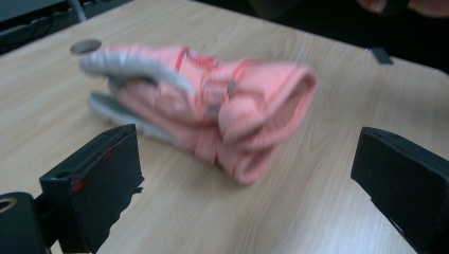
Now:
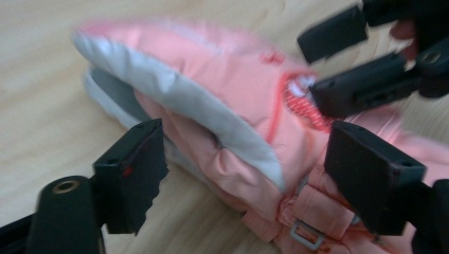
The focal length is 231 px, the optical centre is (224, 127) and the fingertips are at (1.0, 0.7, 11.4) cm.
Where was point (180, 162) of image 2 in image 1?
[151, 132]
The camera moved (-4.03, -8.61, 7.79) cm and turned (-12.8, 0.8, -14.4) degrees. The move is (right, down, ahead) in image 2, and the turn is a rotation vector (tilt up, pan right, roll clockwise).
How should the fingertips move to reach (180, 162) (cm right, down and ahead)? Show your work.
Same point in image 1: (151, 132)
Lens distortion: small
With the camera's turn undone = (151, 132) rotated by (12.8, -0.8, 14.4) degrees = (153, 61)
Shift in y = 61 − 162 = -101 px
Pixels from centre = 61 − 127 = -66 px
Depth = (focal length × move down − pixels from centre × move ahead) ÷ shift = (231 × (-8.61) − (-66) × 7.79) ÷ (-101) = (-1988.91 − (-514.14)) ÷ (-101) = -1474.77 ÷ (-101) = 14.6 cm
Right of the camera = (x − centre x) × depth ÷ focal length = (180 − 224) × 14.6 ÷ 231 = -2.8 cm
Down from the camera = (y − centre y) × depth ÷ focal length = (162 − 127) × 14.6 ÷ 231 = 2.2 cm
From the fingertips = (right, down, depth) − fingertips = (-2.8, 2.2, 14.6) − (1.0, 0.7, 11.4) = (-3.8, 1.5, 3.2) cm
Between the fingers? no
